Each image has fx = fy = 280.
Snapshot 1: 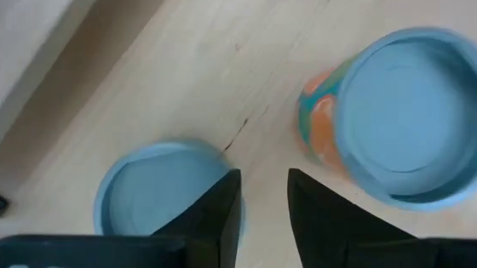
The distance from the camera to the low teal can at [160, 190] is 134 mm.
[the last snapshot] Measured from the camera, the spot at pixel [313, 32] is 150 mm away.
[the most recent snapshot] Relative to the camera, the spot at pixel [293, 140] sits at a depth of 153 mm.
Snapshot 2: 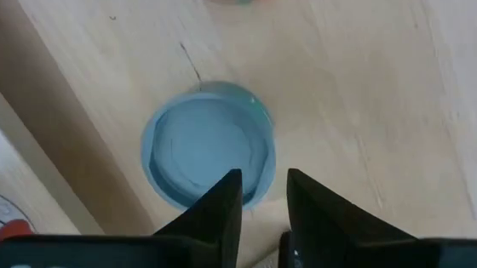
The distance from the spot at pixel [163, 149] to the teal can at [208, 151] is 23 mm.
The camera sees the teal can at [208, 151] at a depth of 144 mm.
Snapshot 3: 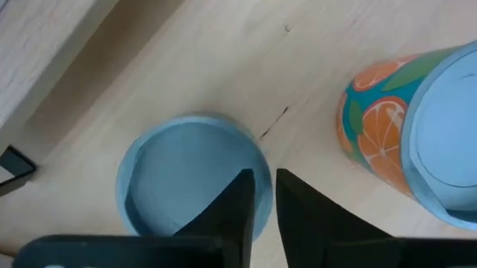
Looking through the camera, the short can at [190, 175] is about 128 mm away.
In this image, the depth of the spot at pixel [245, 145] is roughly 125 mm.
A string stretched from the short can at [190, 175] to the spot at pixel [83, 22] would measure 74 mm.
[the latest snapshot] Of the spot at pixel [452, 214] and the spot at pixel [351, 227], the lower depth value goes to the spot at pixel [351, 227].
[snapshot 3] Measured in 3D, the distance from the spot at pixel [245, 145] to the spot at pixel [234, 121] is 22 mm.
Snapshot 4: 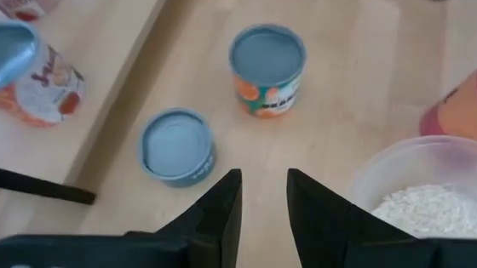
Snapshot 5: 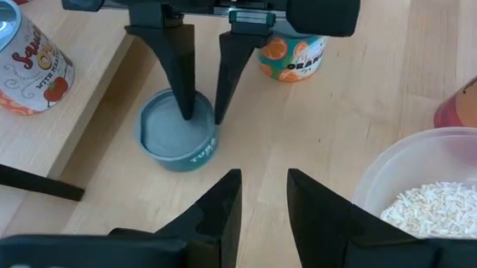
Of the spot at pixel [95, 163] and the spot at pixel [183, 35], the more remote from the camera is the spot at pixel [95, 163].
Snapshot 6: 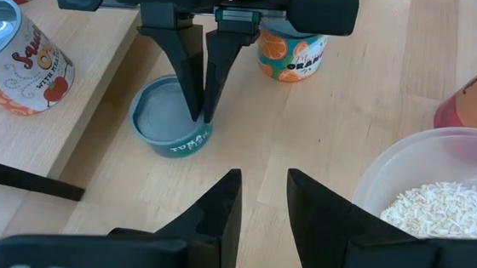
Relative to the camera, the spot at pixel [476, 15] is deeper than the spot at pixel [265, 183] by 58 mm.
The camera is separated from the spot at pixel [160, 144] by 211 mm.
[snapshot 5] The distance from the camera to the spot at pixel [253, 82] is 267 mm.
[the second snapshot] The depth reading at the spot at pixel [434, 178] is 151 mm.
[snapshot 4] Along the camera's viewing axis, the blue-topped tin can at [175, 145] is 235 mm out.
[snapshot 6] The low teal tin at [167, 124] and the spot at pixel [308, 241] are 165 mm apart.
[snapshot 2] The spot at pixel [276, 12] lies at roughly 135 mm from the camera.
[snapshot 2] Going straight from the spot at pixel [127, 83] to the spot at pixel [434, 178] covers 180 mm.
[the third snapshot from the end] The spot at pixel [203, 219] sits 66 mm from the camera.
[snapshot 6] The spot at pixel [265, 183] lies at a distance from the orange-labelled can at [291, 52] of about 109 mm.
